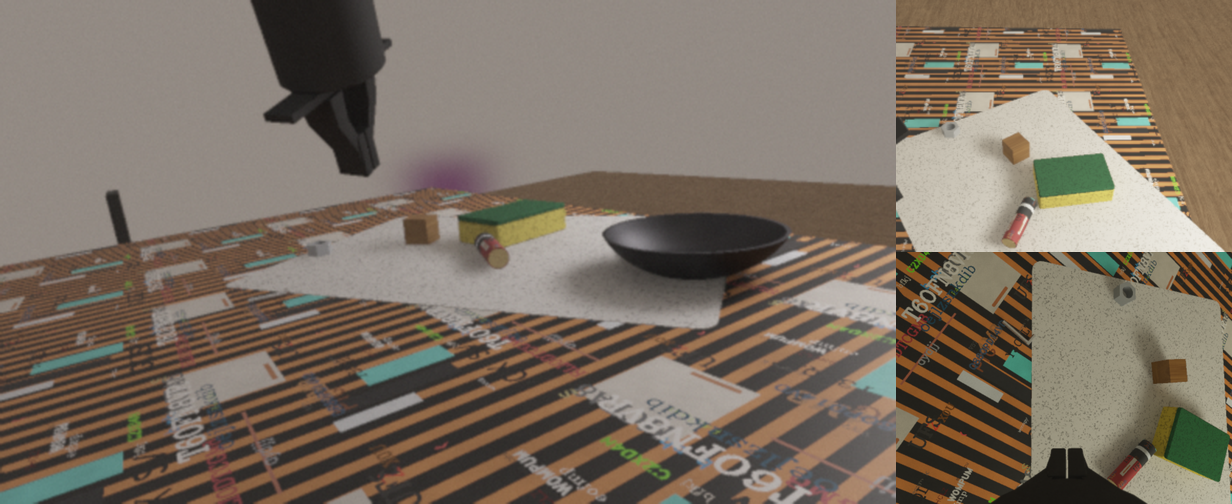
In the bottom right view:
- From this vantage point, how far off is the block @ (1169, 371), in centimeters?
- 29.6cm
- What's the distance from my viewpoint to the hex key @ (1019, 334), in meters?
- 0.250m
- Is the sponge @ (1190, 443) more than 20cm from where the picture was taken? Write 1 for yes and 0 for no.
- 1
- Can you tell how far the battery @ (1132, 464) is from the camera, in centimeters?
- 27.8cm
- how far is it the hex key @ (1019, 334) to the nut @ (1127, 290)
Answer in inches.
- 6.4in
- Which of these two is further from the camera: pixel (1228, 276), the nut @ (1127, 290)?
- pixel (1228, 276)
